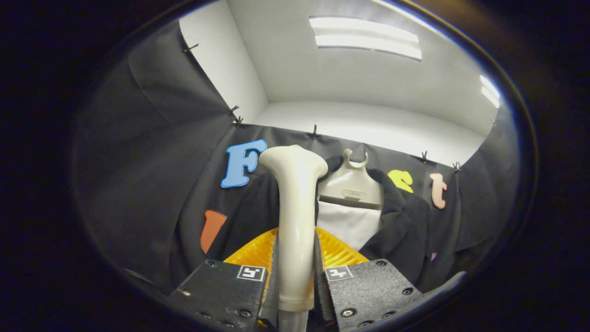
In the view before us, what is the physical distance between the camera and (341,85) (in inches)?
64.04

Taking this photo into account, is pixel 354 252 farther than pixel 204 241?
No

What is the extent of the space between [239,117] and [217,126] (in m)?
0.261

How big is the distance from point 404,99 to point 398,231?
2170 mm

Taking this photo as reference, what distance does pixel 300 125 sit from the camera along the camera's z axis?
64.12 inches

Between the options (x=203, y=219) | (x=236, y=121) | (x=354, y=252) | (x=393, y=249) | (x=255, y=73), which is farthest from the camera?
(x=255, y=73)

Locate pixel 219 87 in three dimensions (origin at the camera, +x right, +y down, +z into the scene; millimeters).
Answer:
(-830, -965, 1151)

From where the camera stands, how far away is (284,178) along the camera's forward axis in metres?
0.147

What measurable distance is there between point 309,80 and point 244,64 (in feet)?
3.006

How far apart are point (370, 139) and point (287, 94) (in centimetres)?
146.8

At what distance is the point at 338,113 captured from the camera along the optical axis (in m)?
1.699

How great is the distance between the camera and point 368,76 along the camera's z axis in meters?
1.346

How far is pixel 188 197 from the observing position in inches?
24.28

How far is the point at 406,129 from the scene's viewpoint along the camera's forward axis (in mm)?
1324

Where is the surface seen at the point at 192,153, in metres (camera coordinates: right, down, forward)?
(-0.594, -0.094, 0.664)

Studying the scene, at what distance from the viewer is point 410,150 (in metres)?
1.143

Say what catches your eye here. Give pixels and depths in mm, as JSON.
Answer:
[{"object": "dark jacket", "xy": [401, 226], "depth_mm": 184}, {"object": "steamer handle", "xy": [295, 221], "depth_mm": 115}]

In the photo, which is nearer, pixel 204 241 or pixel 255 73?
pixel 204 241
